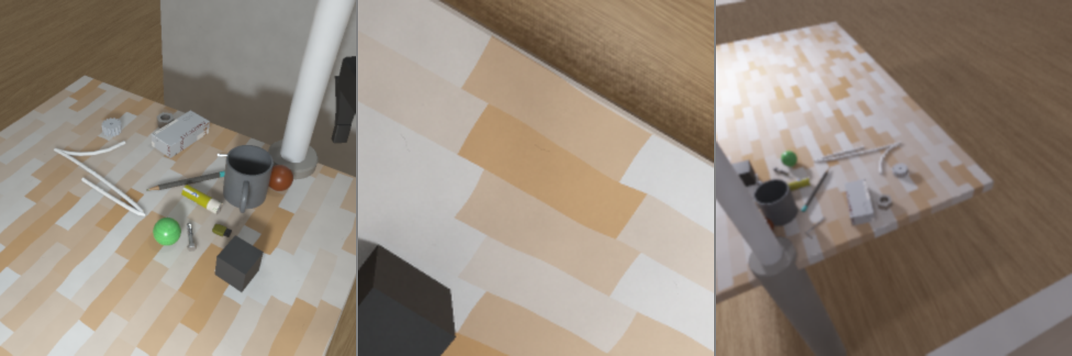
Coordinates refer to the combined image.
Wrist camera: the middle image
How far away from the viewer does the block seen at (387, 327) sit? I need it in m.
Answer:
Somewhere near 0.312 m.
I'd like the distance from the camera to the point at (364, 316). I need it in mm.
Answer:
Roughly 308 mm from the viewpoint.
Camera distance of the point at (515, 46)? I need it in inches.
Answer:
The point at (515, 46) sits about 12.9 in away.
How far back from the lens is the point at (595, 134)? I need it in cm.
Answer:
34.7 cm.
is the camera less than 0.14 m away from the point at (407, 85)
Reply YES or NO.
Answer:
NO
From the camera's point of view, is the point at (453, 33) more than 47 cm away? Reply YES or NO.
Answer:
NO
